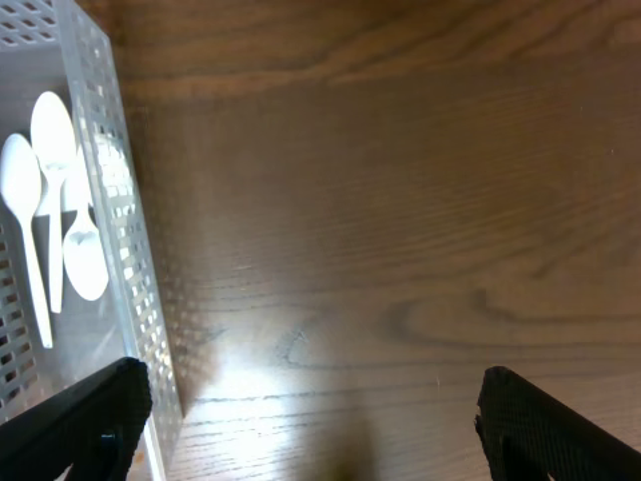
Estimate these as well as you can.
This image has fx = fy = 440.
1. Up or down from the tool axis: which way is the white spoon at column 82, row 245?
down
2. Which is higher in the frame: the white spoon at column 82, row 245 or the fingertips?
the white spoon at column 82, row 245
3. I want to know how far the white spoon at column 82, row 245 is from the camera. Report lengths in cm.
33.5cm
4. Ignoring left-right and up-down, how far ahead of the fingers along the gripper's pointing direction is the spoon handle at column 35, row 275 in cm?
22.2cm
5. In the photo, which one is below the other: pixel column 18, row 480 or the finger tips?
pixel column 18, row 480
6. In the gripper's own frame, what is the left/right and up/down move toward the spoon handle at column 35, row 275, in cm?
left 21.8cm, then down 9.6cm
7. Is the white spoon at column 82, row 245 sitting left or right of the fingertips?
left
